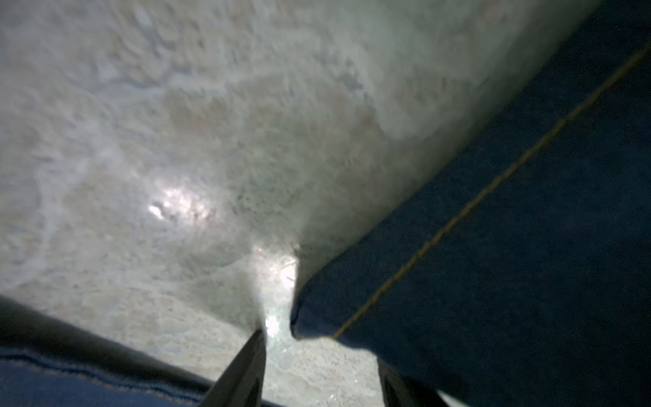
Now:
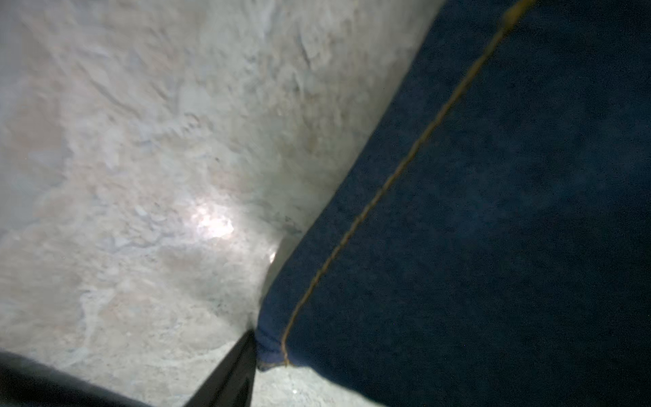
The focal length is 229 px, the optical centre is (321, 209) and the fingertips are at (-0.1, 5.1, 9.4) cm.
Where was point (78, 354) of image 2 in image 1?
[30, 269]
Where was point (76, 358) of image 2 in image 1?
[27, 275]
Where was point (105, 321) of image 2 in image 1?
[74, 217]
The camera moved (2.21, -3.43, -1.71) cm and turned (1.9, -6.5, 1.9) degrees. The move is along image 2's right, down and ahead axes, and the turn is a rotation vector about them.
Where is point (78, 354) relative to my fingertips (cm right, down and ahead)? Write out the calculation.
Same point in image 1: (30, 269)
Lens distortion: small
With the camera's turn undone = (30, 269) rotated by (-1.9, 6.5, -1.9) degrees = (89, 278)
Parallax in y = 278 - 354 = -76 px
Pixels from centre = 278 - 209 = 69 px
Depth = (focal length · move down - pixels from centre · move ahead) / parallax = (229 · (-3.43) - 69 · (-1.71)) / (-76) = (-785.47 - (-117.99)) / (-76) = -667.48 / (-76) = 8.8 cm
Right of the camera ≈ -9.4 cm
Down from the camera ≈ 5.2 cm
Offset = (right, down, depth) - fingertips = (-9.4, 5.2, 8.8) - (-0.1, 5.1, 9.4) = (-9.3, 0.1, -0.6) cm
Would closing now pinch that exact spot? no
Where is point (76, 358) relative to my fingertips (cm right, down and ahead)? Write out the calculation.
Same point in image 1: (27, 275)
Lens distortion: small
With the camera's turn undone = (27, 275) rotated by (-1.9, 6.5, -1.9) degrees = (87, 283)
Parallax in y = 283 - 358 = -75 px
Pixels from centre = 283 - 209 = 74 px
Depth = (focal length · move down - pixels from centre · move ahead) / parallax = (229 · (-3.43) - 74 · (-1.71)) / (-75) = (-785.47 - (-126.54)) / (-75) = -658.93 / (-75) = 8.8 cm
Right of the camera ≈ -9.4 cm
Down from the camera ≈ 5.4 cm
Offset = (right, down, depth) - fingertips = (-9.4, 5.4, 8.8) - (-0.1, 5.1, 9.4) = (-9.3, 0.3, -0.6) cm
Would closing now pinch that exact spot? no
